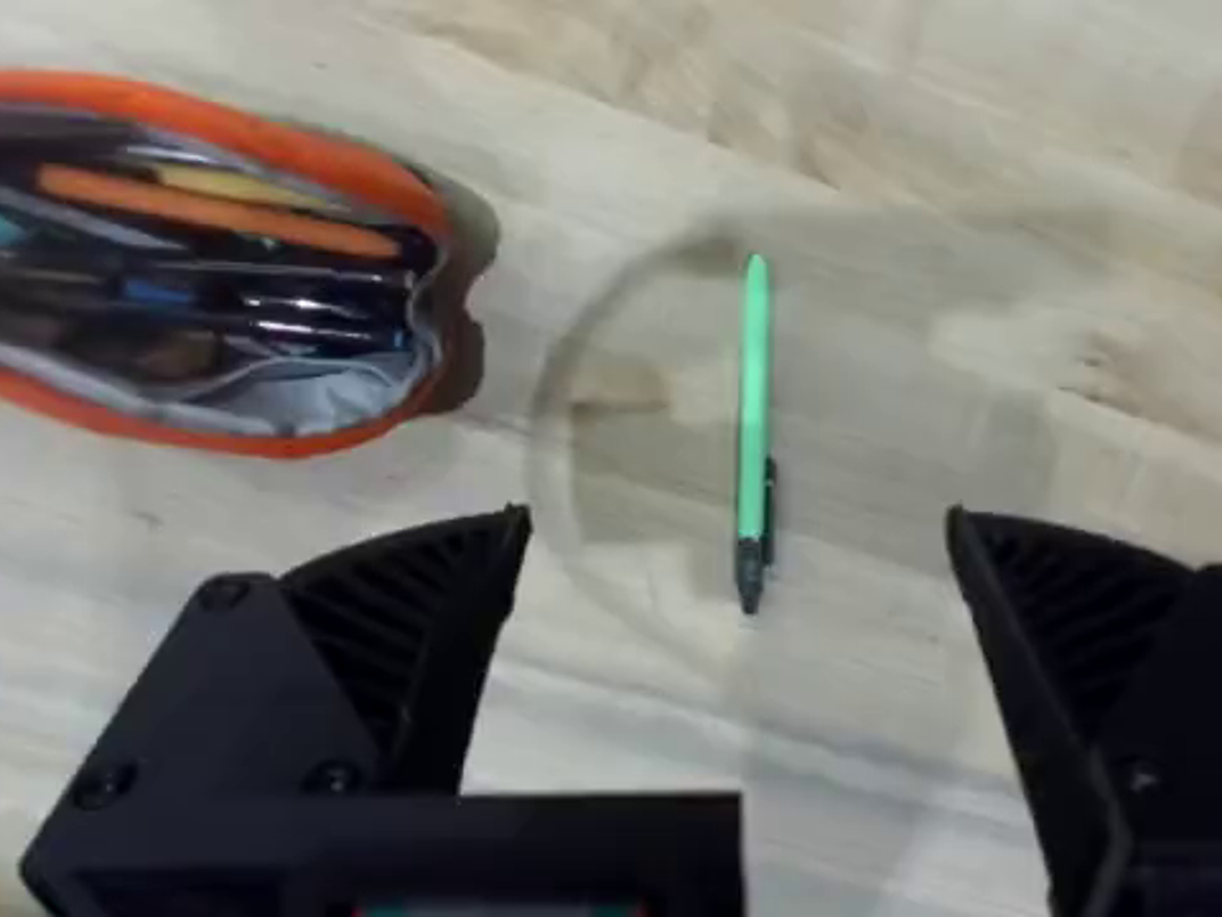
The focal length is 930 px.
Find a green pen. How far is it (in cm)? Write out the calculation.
Position in the image: (754, 467)
Opposite edges: (754, 255), (754, 612)
Size in the image = 612 - 255 = 357 px
Real size: about 14.4 cm
Depth = focal length * real size / size in the image = 930 * 14.4 / 357 = 37.5 cm
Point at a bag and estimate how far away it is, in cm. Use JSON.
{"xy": [176, 253], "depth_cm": 31.8}
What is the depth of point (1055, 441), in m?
0.389
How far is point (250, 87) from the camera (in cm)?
34.6
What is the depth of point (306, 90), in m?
0.347
